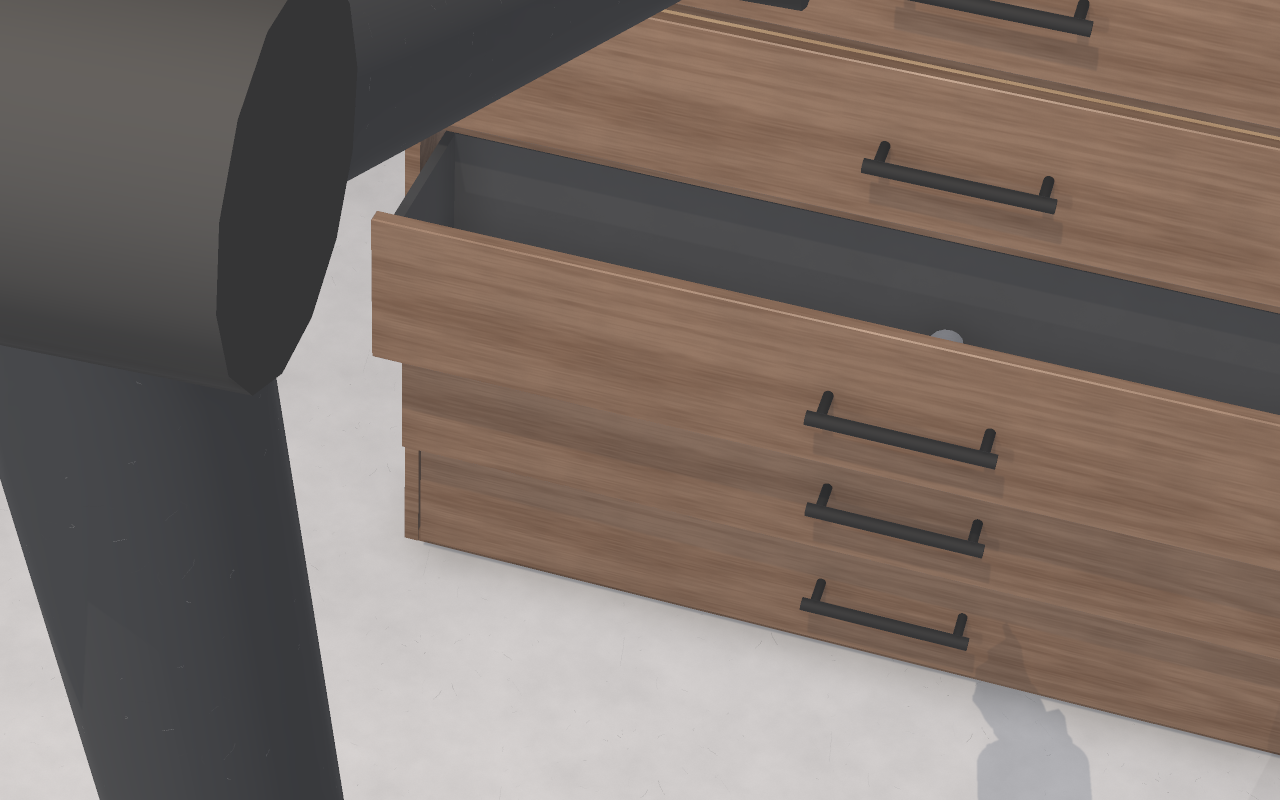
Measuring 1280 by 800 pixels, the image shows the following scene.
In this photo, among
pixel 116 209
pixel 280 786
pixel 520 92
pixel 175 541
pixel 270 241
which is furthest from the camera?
pixel 520 92

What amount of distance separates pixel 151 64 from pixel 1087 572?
5.739 feet

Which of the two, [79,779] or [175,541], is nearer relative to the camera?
[175,541]

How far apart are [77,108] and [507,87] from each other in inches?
7.45

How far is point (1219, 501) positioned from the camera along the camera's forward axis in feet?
6.095

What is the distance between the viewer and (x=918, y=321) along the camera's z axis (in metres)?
2.036

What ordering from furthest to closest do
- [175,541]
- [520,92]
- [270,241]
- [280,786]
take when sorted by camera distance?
[520,92] → [280,786] → [175,541] → [270,241]

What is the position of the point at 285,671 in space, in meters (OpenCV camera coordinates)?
(-0.060, 0.046, 0.443)

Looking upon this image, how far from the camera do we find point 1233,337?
6.434 ft

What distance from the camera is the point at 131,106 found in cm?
32.7

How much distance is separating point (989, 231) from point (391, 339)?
17.98 inches

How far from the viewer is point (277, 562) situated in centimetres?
42.2

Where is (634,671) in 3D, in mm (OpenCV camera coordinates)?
(-5, 227, 2192)

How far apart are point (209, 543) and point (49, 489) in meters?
0.027

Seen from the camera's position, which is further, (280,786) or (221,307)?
(280,786)

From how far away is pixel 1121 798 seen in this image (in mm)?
2117

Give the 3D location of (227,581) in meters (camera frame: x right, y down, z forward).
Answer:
(-0.065, 0.029, 0.412)

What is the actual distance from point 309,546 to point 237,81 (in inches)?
77.84

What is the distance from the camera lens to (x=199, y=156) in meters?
0.326

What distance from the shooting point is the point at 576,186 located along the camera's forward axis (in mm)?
2049

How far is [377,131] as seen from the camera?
421 millimetres

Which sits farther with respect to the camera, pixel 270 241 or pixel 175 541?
pixel 175 541

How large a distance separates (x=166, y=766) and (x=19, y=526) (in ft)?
0.194
